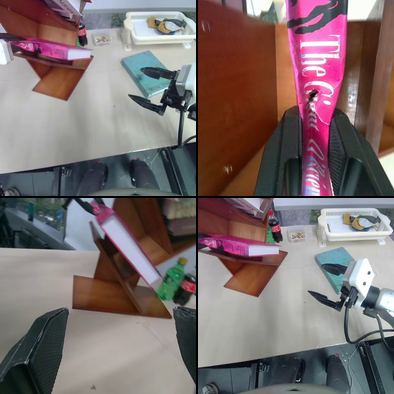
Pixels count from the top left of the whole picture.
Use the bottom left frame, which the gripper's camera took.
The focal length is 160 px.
Prompt: Does the green bottle @ <171, 281> surpass 13 cm in width? Write 1 for yes and 0 for no.
Response: 0

Prompt: how long the green bottle @ <171, 281> in real life
A rough figure will do. Use a full sentence.
Response: The physical length of the green bottle @ <171, 281> comes to roughly 16 cm.

